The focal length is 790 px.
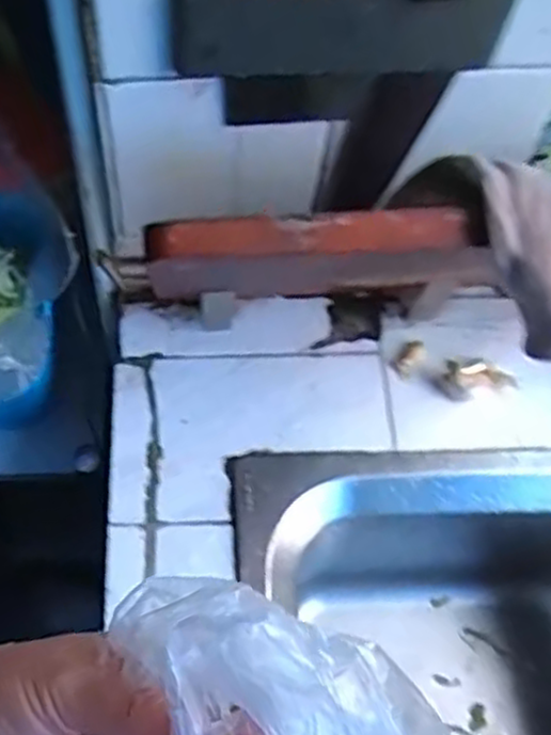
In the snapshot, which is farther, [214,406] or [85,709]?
[214,406]

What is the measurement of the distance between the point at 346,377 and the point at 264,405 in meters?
0.07

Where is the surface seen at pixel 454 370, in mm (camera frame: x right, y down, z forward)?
(141, 6, 665)

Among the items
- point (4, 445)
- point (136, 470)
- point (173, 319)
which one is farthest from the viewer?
point (4, 445)

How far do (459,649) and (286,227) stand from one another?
515 mm

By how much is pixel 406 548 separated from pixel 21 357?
0.39 meters

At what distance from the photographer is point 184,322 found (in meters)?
0.69

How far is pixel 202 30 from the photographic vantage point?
0.47m

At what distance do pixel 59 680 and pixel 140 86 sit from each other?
38.7 centimetres

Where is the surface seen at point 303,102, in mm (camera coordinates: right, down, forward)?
(15, -170, 547)

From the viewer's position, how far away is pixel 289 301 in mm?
703

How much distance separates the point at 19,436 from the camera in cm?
78.5

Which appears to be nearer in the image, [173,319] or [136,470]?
[136,470]

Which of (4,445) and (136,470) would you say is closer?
(136,470)

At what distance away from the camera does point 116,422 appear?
2.110 ft

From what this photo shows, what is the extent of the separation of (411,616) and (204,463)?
0.30 metres

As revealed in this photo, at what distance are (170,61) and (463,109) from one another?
0.20 m

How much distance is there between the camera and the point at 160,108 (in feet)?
1.77

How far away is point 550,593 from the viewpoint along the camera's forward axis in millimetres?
766

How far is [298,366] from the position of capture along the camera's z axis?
0.68 m

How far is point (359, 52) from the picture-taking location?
507 mm

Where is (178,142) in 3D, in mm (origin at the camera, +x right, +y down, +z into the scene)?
(-70, -153, 566)

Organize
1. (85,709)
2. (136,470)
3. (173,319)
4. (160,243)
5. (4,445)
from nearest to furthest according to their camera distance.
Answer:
(85,709)
(160,243)
(136,470)
(173,319)
(4,445)
